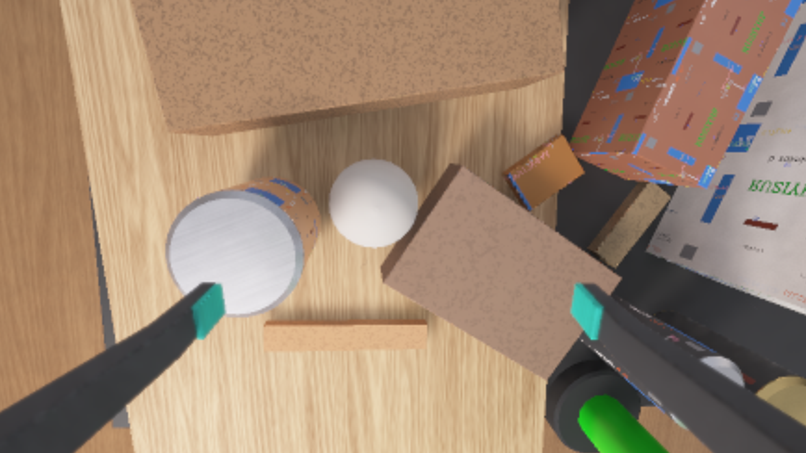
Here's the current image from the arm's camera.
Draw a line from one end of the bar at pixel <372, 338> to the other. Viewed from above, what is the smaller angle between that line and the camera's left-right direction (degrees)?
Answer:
3 degrees
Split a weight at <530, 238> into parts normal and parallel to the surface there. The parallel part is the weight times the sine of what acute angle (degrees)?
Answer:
0 degrees
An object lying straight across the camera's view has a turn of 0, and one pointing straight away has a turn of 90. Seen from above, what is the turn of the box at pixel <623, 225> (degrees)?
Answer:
54 degrees
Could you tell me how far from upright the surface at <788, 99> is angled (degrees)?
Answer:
0 degrees
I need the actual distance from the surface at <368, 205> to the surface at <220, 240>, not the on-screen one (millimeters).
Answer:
93 millimetres
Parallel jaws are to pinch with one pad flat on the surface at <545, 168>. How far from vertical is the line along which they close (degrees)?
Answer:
0 degrees
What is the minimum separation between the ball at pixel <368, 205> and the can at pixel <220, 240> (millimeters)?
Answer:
12 millimetres
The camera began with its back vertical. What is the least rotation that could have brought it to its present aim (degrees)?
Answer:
77 degrees
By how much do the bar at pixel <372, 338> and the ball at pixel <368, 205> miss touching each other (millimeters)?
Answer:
78 millimetres
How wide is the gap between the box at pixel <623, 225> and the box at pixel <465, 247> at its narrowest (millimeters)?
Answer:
8 millimetres
